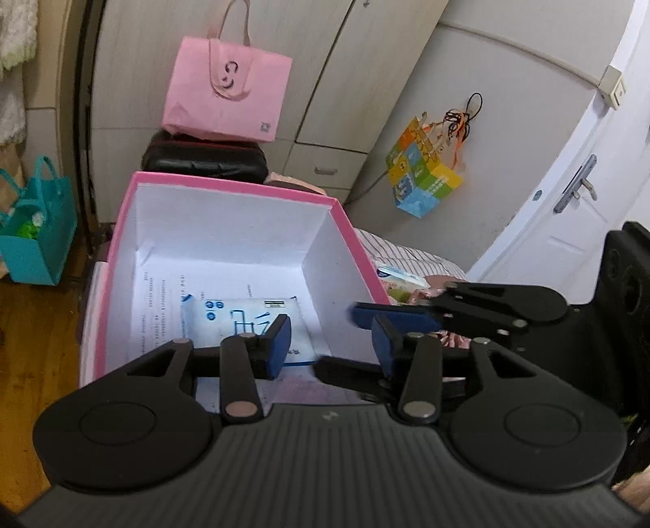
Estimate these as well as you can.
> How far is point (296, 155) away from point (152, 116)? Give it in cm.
~55 centimeters.
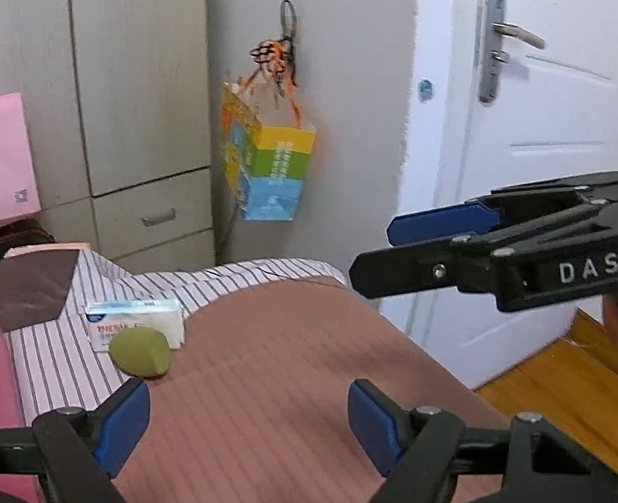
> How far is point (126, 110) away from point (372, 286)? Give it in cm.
~103 centimeters.
